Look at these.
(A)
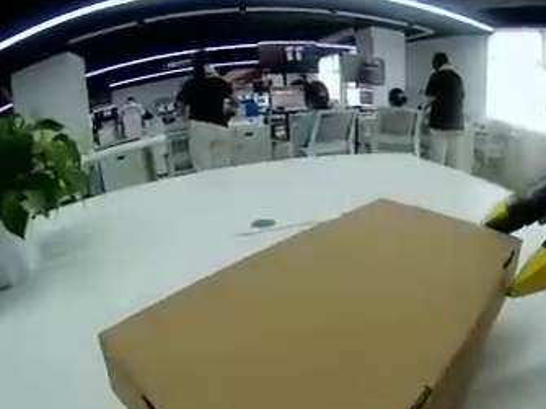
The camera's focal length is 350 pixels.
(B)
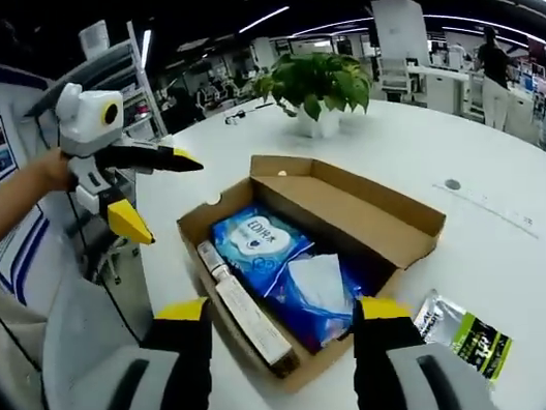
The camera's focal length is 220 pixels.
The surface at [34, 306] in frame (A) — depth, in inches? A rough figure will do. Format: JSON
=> {"estimate_in": 15}
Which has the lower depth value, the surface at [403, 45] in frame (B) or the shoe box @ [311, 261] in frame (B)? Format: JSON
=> {"estimate": "shoe box @ [311, 261] in frame (B)"}
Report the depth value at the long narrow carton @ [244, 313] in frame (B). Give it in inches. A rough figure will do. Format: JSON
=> {"estimate_in": 8}
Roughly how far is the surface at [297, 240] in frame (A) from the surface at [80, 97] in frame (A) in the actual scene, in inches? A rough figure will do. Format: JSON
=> {"estimate_in": 233}
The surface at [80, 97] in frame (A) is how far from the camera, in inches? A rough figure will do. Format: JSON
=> {"estimate_in": 192}
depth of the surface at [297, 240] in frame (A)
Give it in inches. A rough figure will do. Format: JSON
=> {"estimate_in": 10}
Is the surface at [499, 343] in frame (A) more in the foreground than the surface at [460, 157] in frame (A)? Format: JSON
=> {"estimate": true}
